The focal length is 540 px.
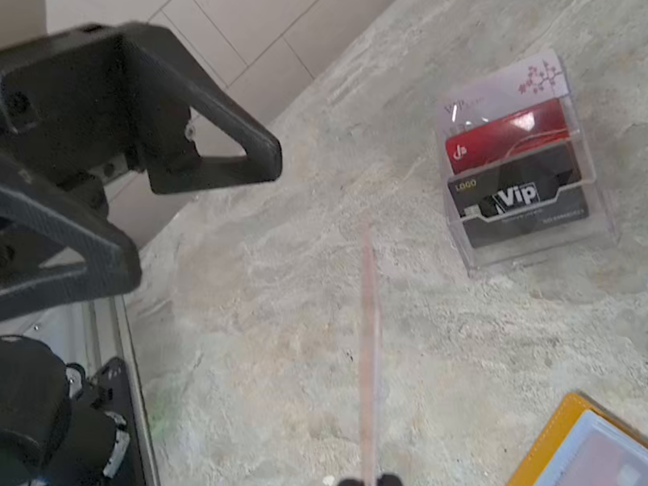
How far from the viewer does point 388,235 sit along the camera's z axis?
1.558ft

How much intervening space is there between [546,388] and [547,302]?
0.06 metres

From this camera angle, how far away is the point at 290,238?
552mm

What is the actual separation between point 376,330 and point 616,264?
6.97 inches

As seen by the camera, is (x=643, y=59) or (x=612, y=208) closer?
(x=612, y=208)

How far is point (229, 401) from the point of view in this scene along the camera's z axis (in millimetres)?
483

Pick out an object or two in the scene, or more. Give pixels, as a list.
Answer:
- clear box [541, 251]

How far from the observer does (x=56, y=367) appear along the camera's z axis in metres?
0.47

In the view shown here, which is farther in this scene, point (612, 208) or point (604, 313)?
point (612, 208)

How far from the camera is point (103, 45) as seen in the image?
0.671 feet

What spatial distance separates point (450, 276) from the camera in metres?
0.41

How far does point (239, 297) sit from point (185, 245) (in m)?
0.14

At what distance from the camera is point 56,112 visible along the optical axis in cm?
19.8

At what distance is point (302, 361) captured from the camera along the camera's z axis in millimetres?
459

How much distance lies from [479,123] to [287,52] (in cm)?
40.4

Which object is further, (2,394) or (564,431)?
(2,394)

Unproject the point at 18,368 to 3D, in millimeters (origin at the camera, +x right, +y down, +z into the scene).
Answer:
(-238, 90, 453)

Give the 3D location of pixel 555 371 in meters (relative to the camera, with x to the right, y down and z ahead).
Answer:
(0.144, 0.074, 0.334)
